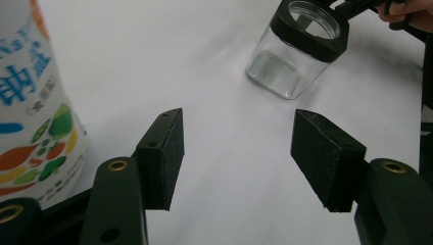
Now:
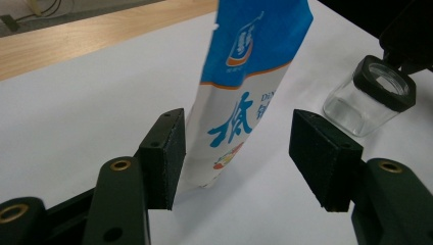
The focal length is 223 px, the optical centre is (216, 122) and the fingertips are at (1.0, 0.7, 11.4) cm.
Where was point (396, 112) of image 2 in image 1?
[327, 63]
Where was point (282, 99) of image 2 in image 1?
[192, 63]
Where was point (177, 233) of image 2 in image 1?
out of view
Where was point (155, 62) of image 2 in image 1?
out of view
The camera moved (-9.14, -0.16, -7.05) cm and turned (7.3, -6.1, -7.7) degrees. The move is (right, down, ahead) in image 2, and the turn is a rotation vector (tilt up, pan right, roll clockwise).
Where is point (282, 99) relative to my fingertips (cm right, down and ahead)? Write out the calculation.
In image 1: (192, 63)
Lens distortion: small
Corrected for the turn = (192, 63) rotated by (-7.3, 6.1, 7.7) degrees = (222, 92)
Parallax in x = 222 - 282 = -60 px
Pixels from centre = 222 - 216 = 6 px
Depth = (focal length × move right - pixels from centre × move ahead) / parallax = (223 × (-9.14) - 6 × (-7.05)) / (-60) = (-2038.22 - (-42.3)) / (-60) = -1995.92 / (-60) = 33.3 cm
Right of the camera = (x - centre x) × depth / focal length = (282 - 216) × 33.3 / 223 = 9.9 cm
Down from the camera = (y - centre y) × depth / focal length = (99 - 122) × 33.3 / 223 = -3.4 cm
From the fingertips = (right, down, depth) - fingertips = (9.9, -3.4, 33.3) - (1.0, 0.7, 11.4) = (8.9, -4.1, 21.9) cm
Between the fingers? no
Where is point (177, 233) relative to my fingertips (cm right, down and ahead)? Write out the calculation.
In image 1: out of view, so can't triangulate
Depth by eye ≈ 19.2 cm
Right of the camera = (x - centre x) × depth / focal length = (177 - 216) × 19.2 / 223 = -3.4 cm
Down from the camera = (y - centre y) × depth / focal length = (233 - 122) × 19.2 / 223 = 9.6 cm
From the fingertips = (right, down, depth) - fingertips = (-3.4, 9.6, 19.2) - (1.0, 0.7, 11.4) = (-4.4, 8.9, 7.8) cm
Between the fingers? no
